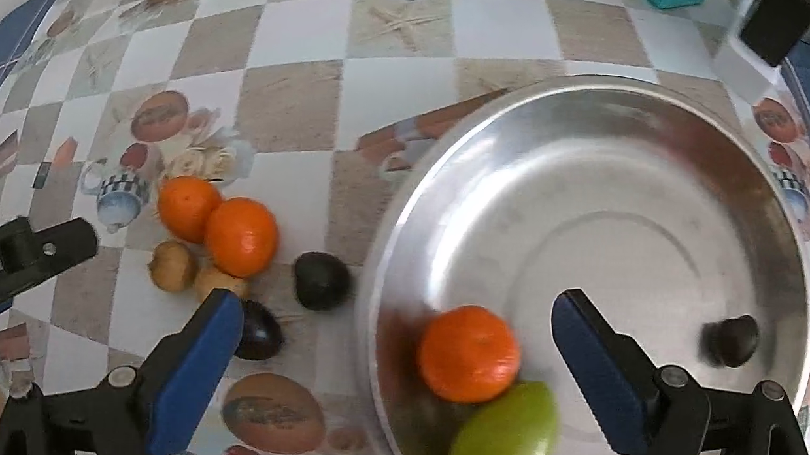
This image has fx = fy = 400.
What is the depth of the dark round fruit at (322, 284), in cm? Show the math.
True size ≈ 2.5 cm
Opposite edges: (322, 252), (322, 310)
Size in the image = 310 - 252 = 58 px
Distance from the camera = focal length × true size / size in the image = 400 × 2.5 / 58 = 17.2 cm
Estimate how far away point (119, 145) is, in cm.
23.1
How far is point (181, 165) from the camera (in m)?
0.22
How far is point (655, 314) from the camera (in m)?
0.16
